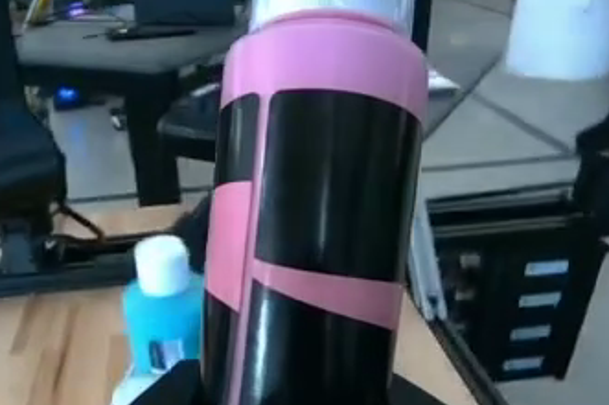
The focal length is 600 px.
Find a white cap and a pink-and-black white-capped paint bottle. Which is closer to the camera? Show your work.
White cap: at (160, 251), depth: about 30.5 cm
Pink-and-black white-capped paint bottle: at (328, 69), depth: about 8.4 cm
Depths: 8.4 < 30.5
Closer to the camera: pink-and-black white-capped paint bottle
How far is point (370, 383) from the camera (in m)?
0.084
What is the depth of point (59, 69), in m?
0.877
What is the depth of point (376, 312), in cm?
8.5
